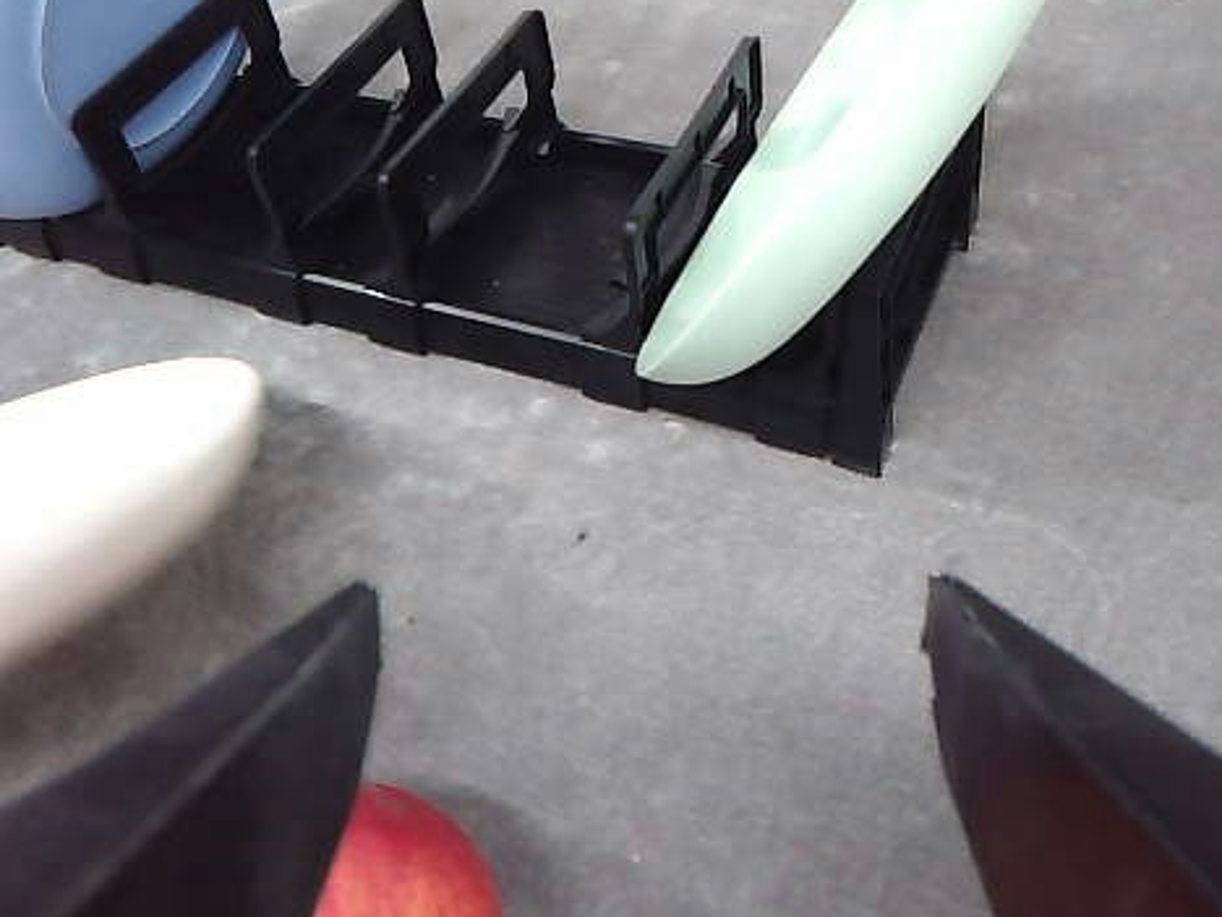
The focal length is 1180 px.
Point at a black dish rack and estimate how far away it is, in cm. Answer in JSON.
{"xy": [518, 241], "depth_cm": 45.0}
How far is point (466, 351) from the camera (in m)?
0.412
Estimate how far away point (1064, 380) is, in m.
0.373
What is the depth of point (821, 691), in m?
0.313
